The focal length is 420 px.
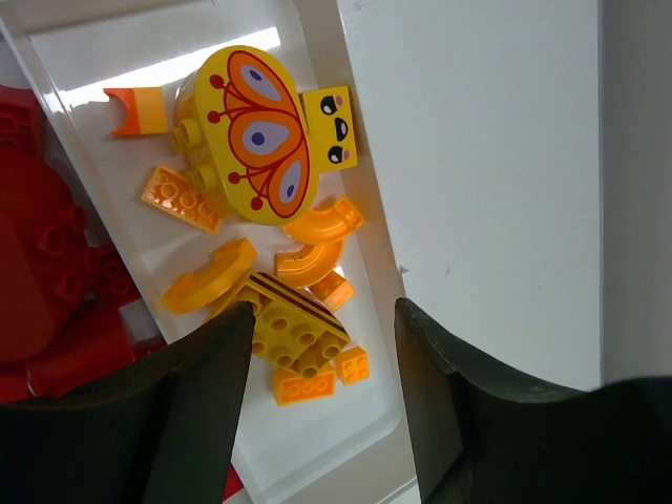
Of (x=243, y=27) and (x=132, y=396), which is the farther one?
(x=243, y=27)

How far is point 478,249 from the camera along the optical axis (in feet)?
0.877

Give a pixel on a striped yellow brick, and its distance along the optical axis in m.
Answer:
(289, 326), 0.186 m

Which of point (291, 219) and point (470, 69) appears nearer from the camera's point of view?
point (291, 219)

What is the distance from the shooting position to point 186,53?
0.161 meters

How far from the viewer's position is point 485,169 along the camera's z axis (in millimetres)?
250

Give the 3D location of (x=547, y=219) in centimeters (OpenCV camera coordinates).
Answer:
(14.6, -2.4, 28.8)

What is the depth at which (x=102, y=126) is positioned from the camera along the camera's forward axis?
0.154 meters

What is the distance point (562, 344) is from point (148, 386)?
351 millimetres

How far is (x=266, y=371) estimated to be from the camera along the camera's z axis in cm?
21.6

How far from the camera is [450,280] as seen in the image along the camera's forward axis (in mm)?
264

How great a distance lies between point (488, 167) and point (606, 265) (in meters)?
0.178

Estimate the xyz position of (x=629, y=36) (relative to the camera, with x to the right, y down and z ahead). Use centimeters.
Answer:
(19.7, -14.8, 27.7)

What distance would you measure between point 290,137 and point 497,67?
14.7 cm

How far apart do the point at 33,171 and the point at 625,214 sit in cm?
38.7

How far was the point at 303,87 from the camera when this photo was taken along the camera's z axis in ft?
0.603

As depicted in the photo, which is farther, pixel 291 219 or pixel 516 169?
pixel 516 169

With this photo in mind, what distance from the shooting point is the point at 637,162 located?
1.019ft
